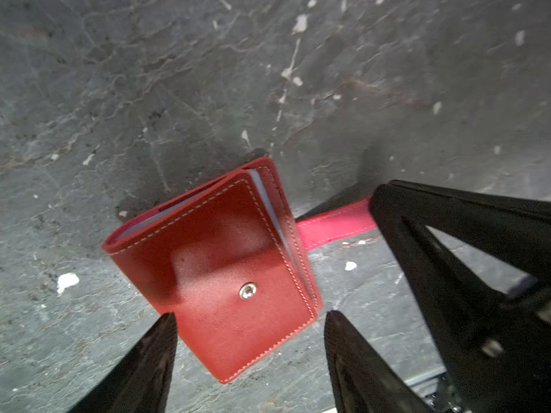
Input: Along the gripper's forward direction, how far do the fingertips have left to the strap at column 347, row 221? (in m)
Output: 0.051 metres.
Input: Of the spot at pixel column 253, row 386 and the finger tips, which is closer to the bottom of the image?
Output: The spot at pixel column 253, row 386.
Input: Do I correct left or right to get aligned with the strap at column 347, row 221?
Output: Right.
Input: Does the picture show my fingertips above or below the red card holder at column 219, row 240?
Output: Below.
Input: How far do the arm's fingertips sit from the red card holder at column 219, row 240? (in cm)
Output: 3.6 centimetres.
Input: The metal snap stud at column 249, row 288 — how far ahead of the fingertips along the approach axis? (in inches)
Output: 0.8 inches.
